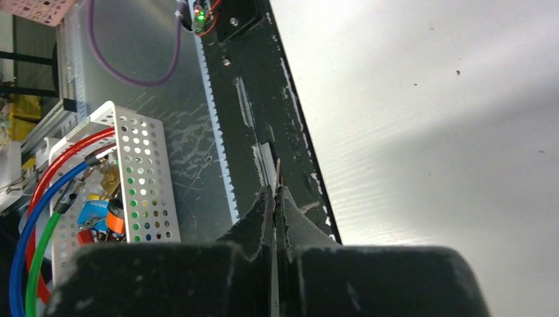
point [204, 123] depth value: 39.9 cm
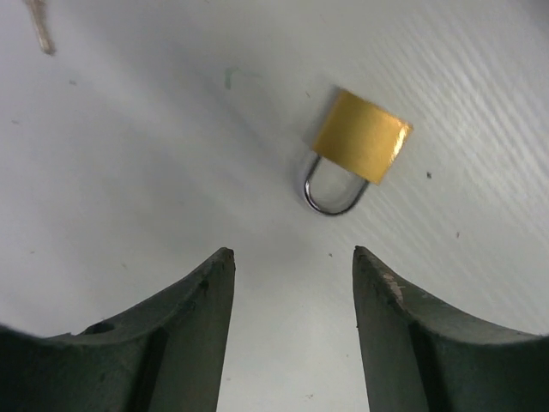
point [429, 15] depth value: 15.5 cm
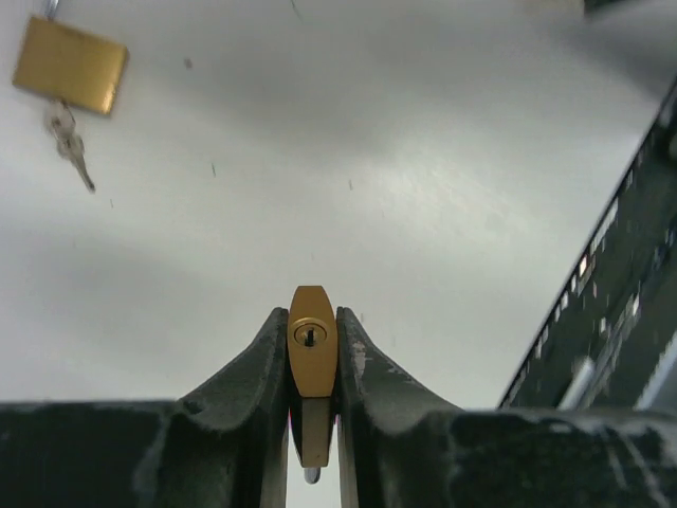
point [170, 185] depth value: 34.4 cm
